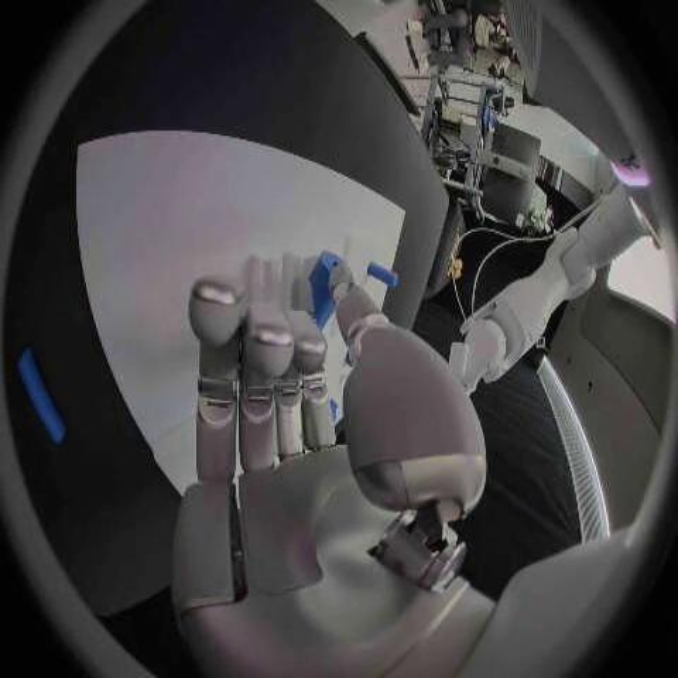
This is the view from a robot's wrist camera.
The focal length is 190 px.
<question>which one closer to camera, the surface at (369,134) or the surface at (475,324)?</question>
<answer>The surface at (369,134)</answer>
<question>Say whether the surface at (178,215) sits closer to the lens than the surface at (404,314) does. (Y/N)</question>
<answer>Y</answer>
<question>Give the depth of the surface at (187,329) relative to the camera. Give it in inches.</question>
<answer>4.4in</answer>
